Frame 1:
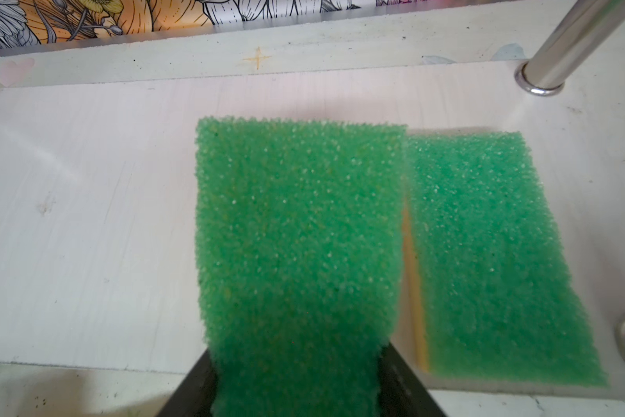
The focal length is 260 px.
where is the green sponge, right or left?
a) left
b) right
b)
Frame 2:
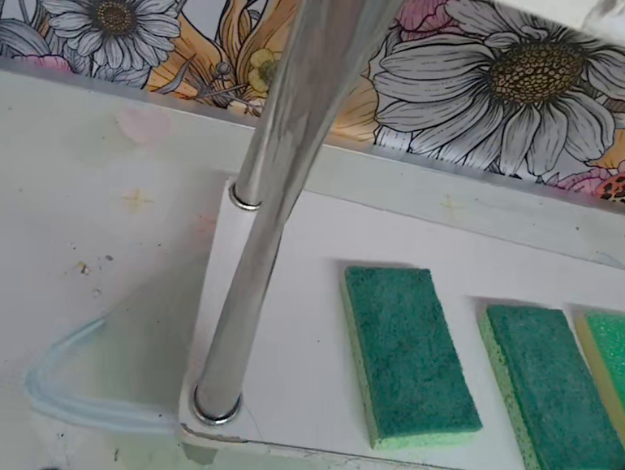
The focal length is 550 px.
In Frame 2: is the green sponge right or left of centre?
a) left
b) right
b)
